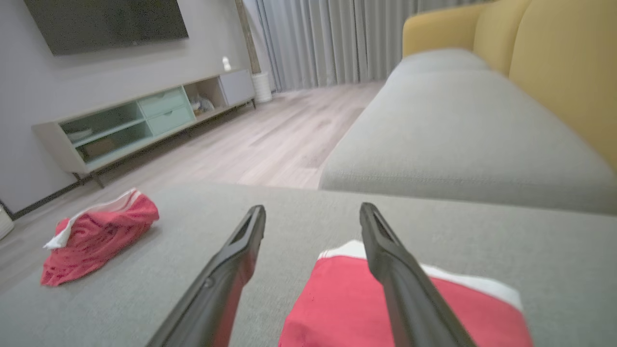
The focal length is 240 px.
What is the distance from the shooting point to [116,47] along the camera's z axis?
181.4cm

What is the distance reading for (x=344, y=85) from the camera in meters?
3.391

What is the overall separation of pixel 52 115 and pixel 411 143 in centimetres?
230.6

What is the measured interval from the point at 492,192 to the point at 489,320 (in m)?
0.353

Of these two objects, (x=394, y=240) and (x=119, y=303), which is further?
(x=119, y=303)

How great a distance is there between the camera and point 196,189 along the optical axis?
19.84 inches

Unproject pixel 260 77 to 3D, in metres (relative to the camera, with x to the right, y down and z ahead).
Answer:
(-0.629, -1.508, 3.085)

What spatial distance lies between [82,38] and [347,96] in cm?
232.8

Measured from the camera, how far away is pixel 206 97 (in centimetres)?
262.5

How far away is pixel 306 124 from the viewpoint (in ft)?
6.774

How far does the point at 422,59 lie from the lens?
1710 millimetres

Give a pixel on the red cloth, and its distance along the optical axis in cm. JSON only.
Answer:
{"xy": [337, 304], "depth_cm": 17.5}

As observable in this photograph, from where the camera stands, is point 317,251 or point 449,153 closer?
point 317,251

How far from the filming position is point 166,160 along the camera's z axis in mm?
1935

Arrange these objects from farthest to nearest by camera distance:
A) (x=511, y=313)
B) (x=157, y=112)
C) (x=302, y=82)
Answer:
(x=302, y=82), (x=157, y=112), (x=511, y=313)

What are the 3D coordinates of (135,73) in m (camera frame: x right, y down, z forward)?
(-1.518, -1.052, 2.031)

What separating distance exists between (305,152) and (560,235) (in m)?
1.382

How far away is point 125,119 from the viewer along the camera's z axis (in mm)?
1940
